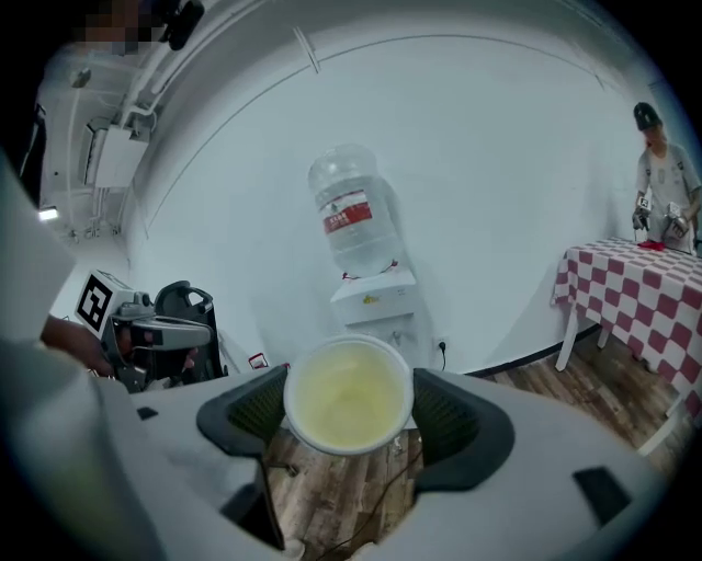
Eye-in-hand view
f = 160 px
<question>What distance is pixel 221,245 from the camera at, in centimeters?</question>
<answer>around 93.9 cm</answer>
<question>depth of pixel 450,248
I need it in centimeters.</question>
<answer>around 65.9 cm</answer>
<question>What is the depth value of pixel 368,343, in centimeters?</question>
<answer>around 9.6 cm</answer>
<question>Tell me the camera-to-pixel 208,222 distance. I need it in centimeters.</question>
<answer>around 91.2 cm</answer>
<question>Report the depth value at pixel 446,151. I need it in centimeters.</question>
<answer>around 53.8 cm</answer>
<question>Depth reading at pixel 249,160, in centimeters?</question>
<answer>around 72.4 cm</answer>
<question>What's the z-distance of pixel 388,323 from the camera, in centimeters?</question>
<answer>around 54.5 cm</answer>
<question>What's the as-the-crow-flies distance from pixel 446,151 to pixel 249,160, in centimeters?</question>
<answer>around 101.0 cm</answer>
